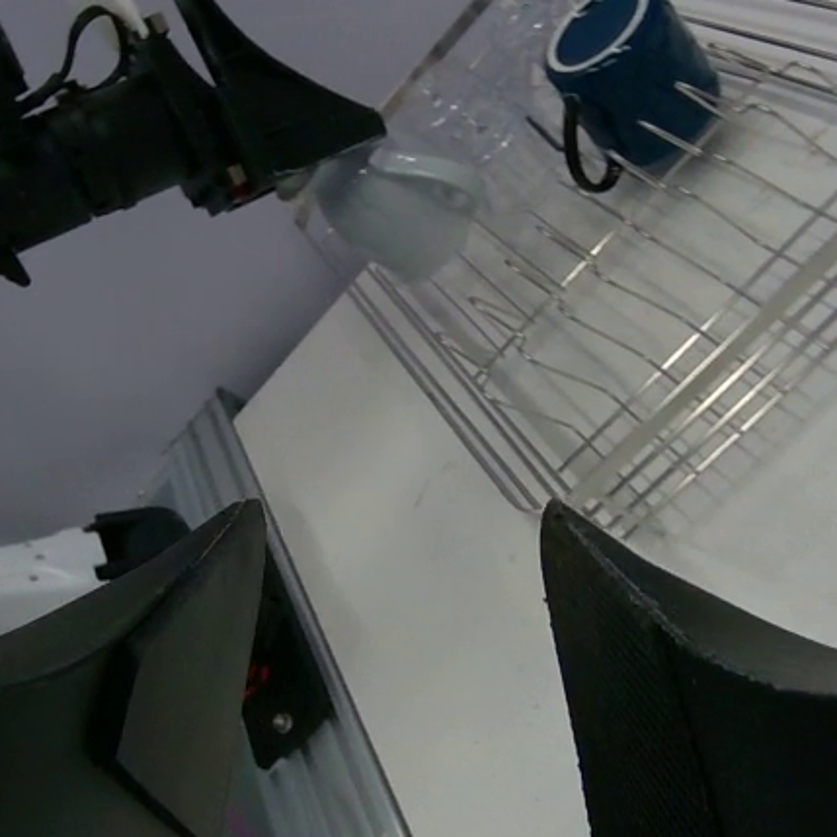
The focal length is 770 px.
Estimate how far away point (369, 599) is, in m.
0.539
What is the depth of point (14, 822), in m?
0.061
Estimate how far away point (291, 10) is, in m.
0.625
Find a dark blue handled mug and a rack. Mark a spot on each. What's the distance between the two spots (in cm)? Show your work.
Dark blue handled mug: at (621, 55), depth ≈ 45.3 cm
Rack: at (621, 348), depth ≈ 49.5 cm
Difference across the image ≈ 17.1 cm
Depth difference = 49.5 - 45.3 = 4.2 cm
Distance = √(difference across the image² + depth difference²) = √(17.1² + 4.2²) = 17.6 cm
